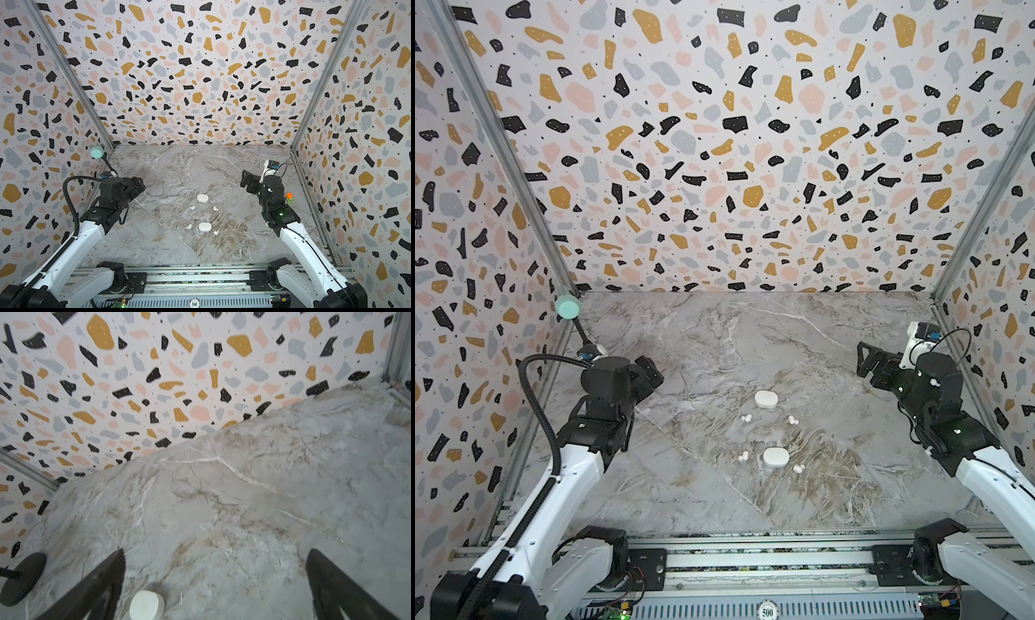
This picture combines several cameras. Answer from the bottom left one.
Along the hand's own axes, what displacement gets it to the case at x=146, y=606?
A) right 113 millimeters, up 266 millimeters and forward 108 millimeters
B) left 113 millimeters, up 266 millimeters and forward 108 millimeters
C) right 113 millimeters, down 266 millimeters and forward 108 millimeters
D) left 113 millimeters, down 266 millimeters and forward 108 millimeters
=> D
